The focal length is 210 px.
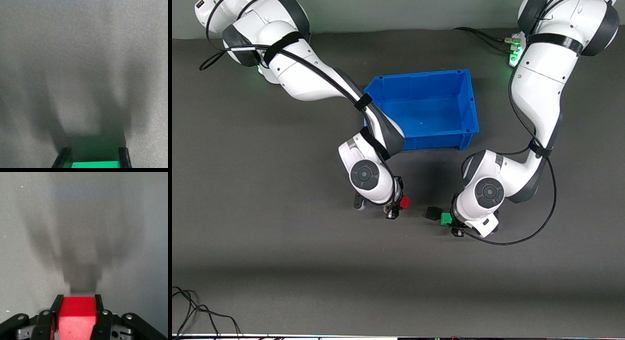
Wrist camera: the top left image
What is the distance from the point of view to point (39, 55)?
0.474 ft

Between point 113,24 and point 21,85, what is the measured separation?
75 mm

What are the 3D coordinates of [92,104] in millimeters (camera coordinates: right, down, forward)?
(6, 14, 149)

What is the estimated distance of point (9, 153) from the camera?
0.543ft

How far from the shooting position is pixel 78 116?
15.2 cm

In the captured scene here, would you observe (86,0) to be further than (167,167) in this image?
No

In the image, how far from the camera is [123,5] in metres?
0.13

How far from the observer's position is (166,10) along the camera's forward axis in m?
0.13

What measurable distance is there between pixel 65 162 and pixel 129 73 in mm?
73

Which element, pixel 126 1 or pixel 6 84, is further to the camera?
pixel 6 84

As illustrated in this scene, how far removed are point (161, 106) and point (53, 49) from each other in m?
0.08

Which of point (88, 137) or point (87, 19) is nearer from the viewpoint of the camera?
point (87, 19)

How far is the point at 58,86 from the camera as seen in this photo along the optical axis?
0.15 m

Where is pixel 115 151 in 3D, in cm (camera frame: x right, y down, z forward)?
(2.4, 5.1, 15.6)

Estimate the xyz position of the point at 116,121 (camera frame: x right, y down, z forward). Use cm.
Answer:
(2.4, 2.7, 15.0)

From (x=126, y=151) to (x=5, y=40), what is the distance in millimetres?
111

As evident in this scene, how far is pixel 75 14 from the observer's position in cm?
13.5

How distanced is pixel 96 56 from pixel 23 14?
0.173ft

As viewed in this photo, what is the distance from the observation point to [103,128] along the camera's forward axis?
153 mm

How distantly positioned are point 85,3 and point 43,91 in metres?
0.07

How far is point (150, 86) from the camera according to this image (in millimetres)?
141
